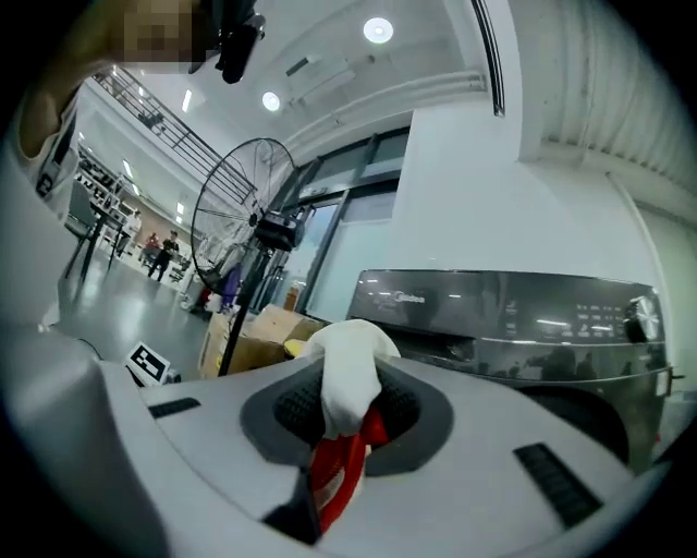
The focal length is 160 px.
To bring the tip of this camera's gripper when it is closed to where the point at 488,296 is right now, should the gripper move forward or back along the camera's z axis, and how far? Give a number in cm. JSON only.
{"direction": "forward", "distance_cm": 6.9}

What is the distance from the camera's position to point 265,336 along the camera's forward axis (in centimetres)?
115.6

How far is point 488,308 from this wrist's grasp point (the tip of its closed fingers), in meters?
0.192

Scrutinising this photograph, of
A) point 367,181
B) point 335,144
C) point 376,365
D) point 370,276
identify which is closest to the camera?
point 376,365

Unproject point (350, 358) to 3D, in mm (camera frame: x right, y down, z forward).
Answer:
(0, 52, 94)

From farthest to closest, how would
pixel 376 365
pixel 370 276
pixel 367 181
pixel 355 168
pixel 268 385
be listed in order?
pixel 355 168, pixel 367 181, pixel 370 276, pixel 376 365, pixel 268 385

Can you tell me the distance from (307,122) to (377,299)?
5.532 metres

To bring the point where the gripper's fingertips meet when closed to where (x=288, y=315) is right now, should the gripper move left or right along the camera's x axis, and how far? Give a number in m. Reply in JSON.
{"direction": "left", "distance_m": 0.499}

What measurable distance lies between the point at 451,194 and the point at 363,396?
5.051 feet

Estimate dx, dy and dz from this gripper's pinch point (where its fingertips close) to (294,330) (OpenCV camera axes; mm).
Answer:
(-401, 367, 1022)

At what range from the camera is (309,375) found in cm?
7.9

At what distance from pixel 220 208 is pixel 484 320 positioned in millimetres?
5823

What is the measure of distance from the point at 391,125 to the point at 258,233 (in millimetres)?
3883

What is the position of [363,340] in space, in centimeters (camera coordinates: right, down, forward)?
(0.8, 4.4, 10.2)

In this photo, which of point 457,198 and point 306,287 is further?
point 306,287

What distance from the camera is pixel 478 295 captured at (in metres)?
0.184

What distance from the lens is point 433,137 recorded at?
1605mm

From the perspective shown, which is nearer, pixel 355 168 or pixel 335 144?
pixel 355 168

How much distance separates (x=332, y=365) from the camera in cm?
9.0

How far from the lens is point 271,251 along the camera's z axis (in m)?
0.747

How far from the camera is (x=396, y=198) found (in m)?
1.437

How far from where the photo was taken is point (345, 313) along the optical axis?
1601 mm

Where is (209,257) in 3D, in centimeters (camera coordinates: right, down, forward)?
(-410.5, -44.6, 392.7)

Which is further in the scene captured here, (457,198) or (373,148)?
(373,148)

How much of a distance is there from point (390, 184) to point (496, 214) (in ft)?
4.791

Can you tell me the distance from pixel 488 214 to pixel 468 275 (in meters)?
1.184

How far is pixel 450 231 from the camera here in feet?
3.441
